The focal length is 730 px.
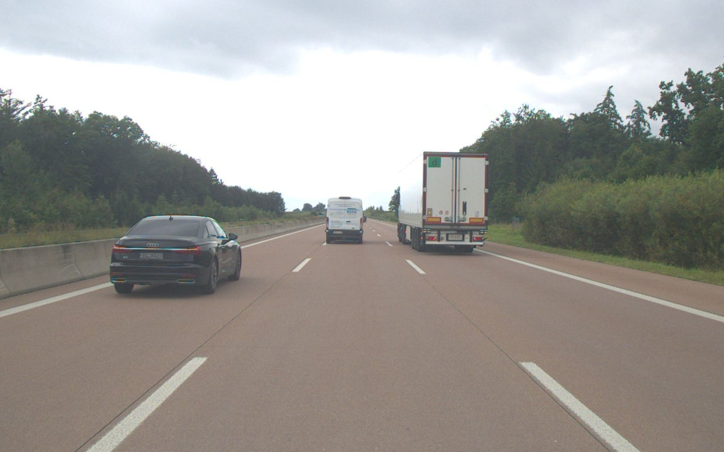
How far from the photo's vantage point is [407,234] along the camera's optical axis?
3822 cm

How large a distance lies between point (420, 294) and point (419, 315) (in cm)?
315

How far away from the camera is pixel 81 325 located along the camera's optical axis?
1006 cm

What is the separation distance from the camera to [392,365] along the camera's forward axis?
758 cm

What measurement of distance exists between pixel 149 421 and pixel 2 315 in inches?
263

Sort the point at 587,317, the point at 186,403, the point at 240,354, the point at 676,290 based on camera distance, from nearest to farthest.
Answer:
the point at 186,403 < the point at 240,354 < the point at 587,317 < the point at 676,290

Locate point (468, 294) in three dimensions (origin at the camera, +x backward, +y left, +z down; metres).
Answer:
(-14.40, -2.11, 1.29)

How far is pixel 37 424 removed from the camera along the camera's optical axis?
210 inches

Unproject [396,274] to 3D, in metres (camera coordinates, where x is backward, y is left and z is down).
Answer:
(-18.99, -0.90, 1.21)

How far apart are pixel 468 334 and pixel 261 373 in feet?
11.0

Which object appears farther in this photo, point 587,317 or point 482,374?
point 587,317

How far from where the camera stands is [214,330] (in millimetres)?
9688

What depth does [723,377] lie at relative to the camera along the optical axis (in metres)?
7.03

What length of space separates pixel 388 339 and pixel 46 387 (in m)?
4.02

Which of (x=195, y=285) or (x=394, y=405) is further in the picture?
(x=195, y=285)

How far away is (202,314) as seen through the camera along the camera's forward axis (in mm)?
11203

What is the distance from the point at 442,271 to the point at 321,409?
48.3ft

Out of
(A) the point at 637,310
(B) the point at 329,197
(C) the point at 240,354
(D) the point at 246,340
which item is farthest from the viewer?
(B) the point at 329,197

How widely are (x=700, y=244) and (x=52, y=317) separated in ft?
78.0

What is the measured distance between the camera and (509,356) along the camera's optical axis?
8.05 metres

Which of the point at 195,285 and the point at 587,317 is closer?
the point at 587,317

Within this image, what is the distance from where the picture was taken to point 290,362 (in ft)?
24.8

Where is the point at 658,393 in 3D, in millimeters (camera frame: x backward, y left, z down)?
(-6407, -2618, 1413)
